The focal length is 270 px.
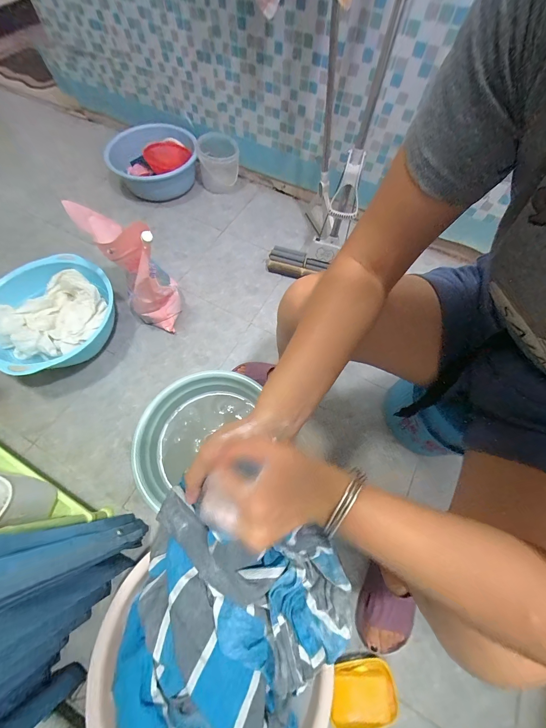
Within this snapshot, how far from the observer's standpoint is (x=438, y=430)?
571mm

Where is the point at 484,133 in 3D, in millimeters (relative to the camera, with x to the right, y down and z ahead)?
(138, -150, 179)

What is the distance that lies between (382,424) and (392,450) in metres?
0.07

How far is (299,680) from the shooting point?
366mm

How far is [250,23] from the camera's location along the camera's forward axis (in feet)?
2.49

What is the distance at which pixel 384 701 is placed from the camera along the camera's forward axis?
0.50m

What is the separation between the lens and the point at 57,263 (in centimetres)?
81.1

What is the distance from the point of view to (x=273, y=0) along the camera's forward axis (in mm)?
643

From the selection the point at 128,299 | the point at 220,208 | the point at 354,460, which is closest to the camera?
the point at 354,460

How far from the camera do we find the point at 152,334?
866mm

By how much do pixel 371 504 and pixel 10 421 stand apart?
958 mm

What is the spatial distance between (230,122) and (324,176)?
450mm

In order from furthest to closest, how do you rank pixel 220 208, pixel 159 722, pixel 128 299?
1. pixel 220 208
2. pixel 128 299
3. pixel 159 722

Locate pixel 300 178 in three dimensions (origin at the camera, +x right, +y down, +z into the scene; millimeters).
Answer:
(106, -719, 1061)

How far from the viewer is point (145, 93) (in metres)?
1.10

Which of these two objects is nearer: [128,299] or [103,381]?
[103,381]

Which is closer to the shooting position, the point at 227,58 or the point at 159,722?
the point at 159,722

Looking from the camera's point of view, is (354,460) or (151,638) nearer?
(151,638)

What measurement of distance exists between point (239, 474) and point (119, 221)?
4.347 ft

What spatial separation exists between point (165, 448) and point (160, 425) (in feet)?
0.21

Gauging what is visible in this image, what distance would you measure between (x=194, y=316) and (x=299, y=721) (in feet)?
2.98

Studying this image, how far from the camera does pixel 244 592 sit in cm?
40.2

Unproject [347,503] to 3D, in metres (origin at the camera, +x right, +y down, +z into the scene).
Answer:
(0.060, 0.114, 0.223)
